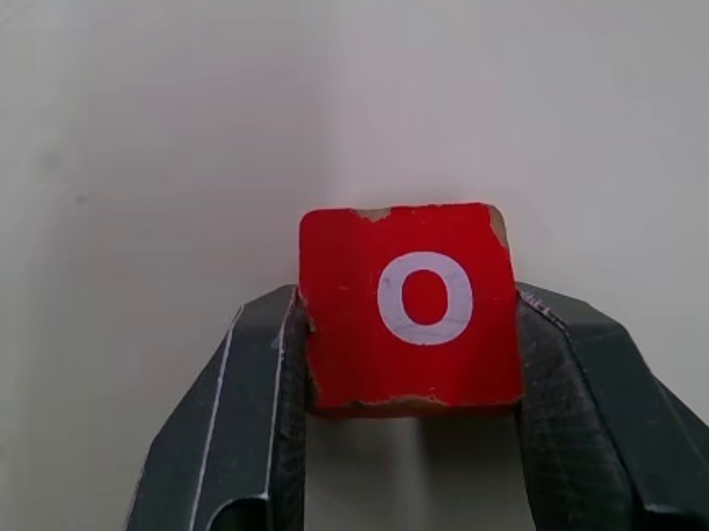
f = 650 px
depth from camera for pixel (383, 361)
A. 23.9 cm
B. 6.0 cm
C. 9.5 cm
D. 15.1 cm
C
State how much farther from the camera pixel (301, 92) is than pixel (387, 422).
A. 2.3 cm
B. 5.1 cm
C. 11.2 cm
A
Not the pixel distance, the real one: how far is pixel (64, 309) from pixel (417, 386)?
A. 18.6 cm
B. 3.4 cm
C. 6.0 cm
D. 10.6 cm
C
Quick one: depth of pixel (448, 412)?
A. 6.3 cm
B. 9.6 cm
B
